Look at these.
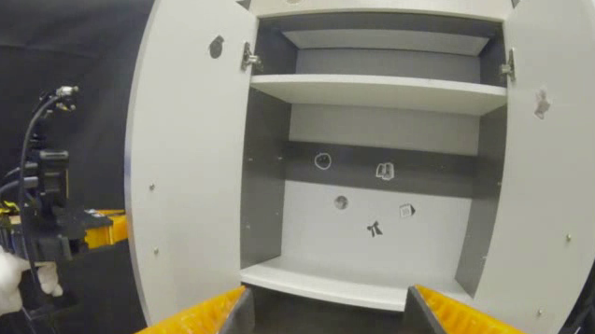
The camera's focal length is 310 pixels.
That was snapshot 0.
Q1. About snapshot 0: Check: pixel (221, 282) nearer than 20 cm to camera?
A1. no

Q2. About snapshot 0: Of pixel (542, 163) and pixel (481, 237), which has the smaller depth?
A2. pixel (542, 163)

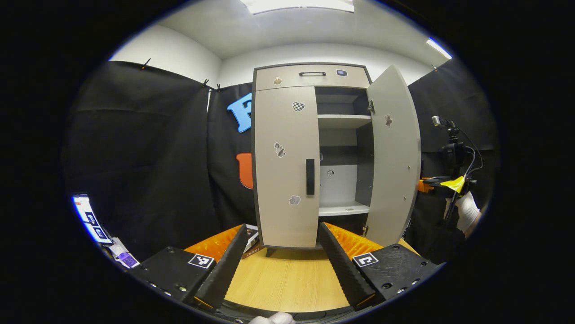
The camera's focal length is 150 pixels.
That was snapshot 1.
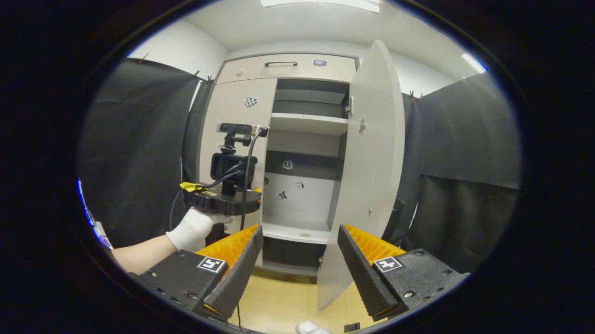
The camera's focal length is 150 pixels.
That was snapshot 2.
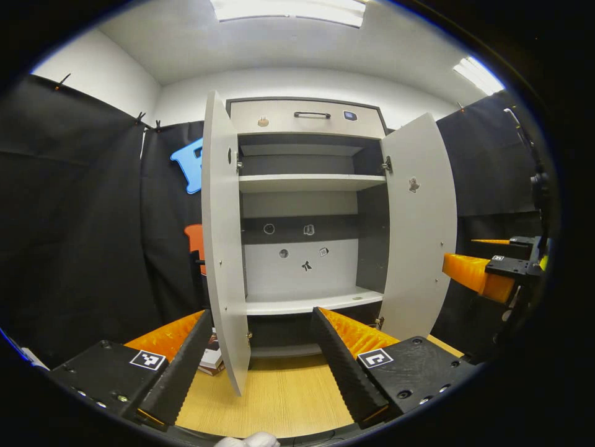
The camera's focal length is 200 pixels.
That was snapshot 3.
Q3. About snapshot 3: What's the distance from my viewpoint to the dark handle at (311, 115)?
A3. 53.2 cm

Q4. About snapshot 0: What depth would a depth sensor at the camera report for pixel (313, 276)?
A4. 67.5 cm

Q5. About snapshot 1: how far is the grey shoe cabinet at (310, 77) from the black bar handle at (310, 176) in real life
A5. 46.9 cm

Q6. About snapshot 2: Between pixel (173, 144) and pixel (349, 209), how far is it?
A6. 120.4 cm

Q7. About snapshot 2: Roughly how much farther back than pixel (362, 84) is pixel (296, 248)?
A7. 38.6 cm

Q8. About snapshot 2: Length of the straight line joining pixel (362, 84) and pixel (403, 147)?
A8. 21.8 cm

